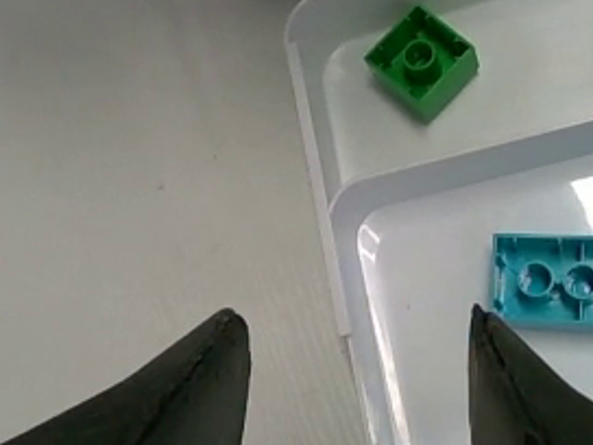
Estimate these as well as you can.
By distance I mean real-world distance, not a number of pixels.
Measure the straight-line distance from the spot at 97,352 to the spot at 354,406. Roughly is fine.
Approx. 12 cm

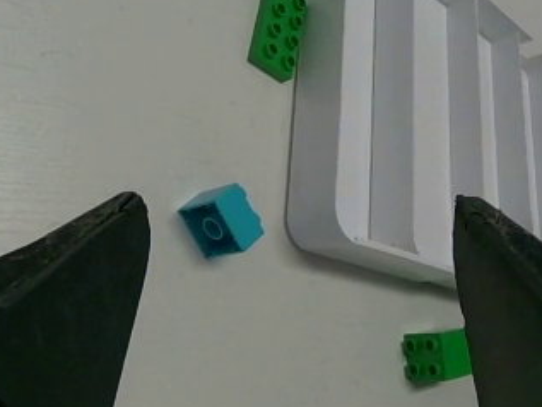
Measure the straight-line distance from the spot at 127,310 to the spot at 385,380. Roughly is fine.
Approx. 35 cm

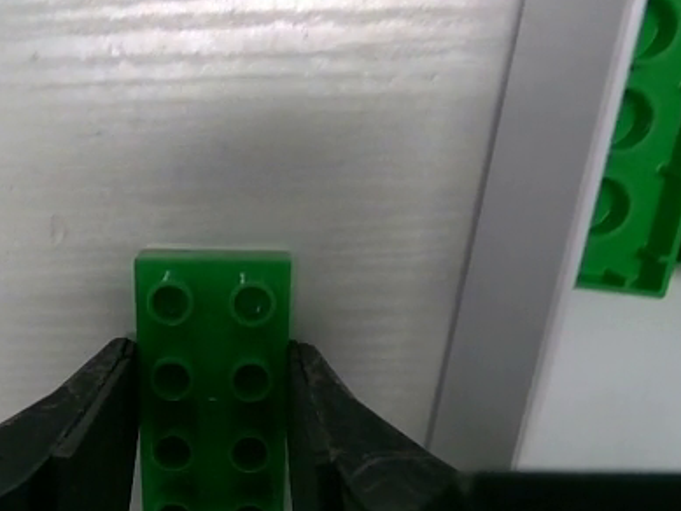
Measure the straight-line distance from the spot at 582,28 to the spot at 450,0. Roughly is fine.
Approx. 3 cm

